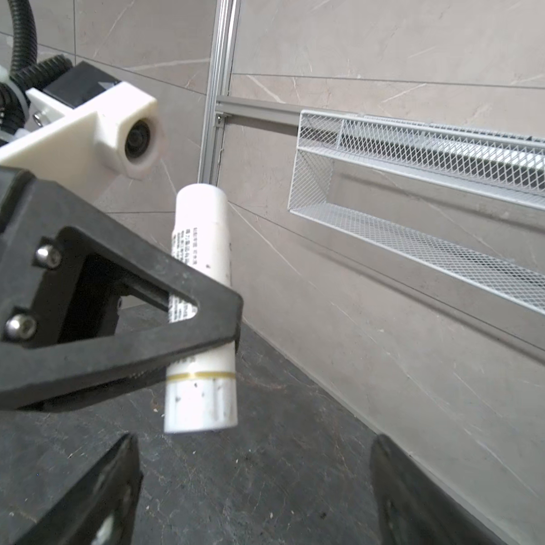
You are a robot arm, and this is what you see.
> Would you say the white glue-stick tube is less than 0.06 metres from the gripper's fingertips?
Yes
